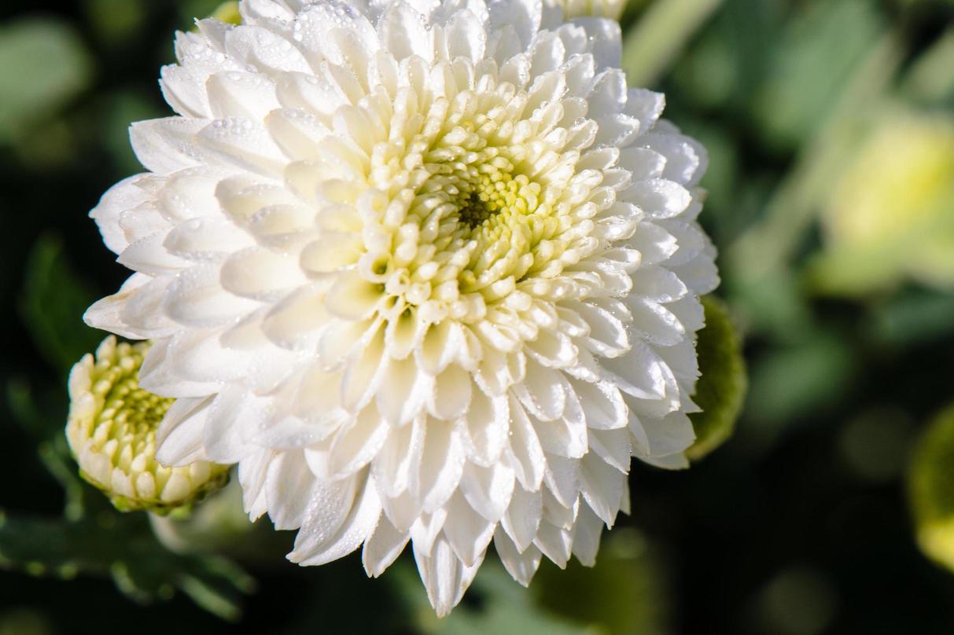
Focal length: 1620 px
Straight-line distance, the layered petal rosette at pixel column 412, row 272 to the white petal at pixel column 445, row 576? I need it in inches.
approximately 1.0 inches
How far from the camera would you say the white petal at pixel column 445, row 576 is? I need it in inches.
approximately 5.3 inches
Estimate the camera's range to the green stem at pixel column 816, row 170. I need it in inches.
approximately 8.0 inches
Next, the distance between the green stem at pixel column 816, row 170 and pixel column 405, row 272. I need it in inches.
approximately 3.2 inches
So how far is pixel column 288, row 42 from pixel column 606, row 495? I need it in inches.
approximately 1.8 inches
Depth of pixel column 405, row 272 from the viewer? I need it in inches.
approximately 5.3 inches
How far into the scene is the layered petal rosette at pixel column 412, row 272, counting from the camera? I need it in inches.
approximately 5.3 inches
